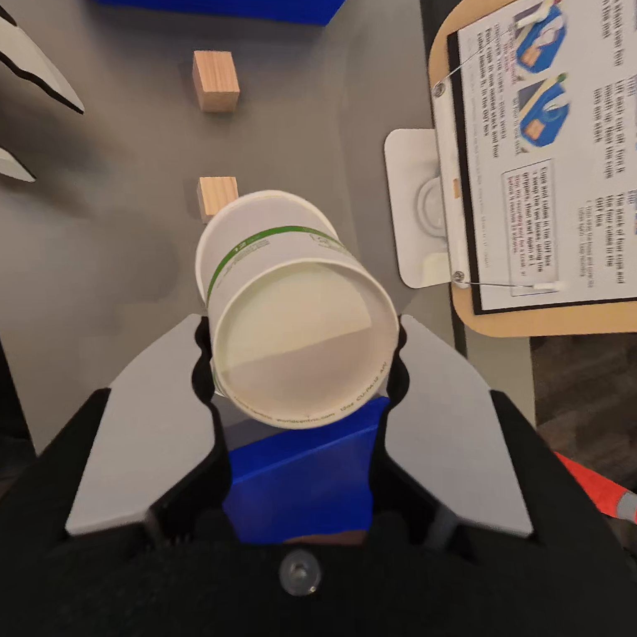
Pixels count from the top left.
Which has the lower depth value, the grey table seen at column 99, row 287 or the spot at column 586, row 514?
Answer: The spot at column 586, row 514
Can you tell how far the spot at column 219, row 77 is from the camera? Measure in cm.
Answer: Approx. 36.5 centimetres
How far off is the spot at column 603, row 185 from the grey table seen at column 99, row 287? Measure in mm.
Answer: Approx. 495 millimetres
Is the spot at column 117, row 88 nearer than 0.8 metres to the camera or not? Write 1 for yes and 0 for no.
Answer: 1
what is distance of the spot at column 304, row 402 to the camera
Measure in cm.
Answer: Approx. 12.0 centimetres
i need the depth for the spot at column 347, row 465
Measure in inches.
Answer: Approx. 18.9 inches
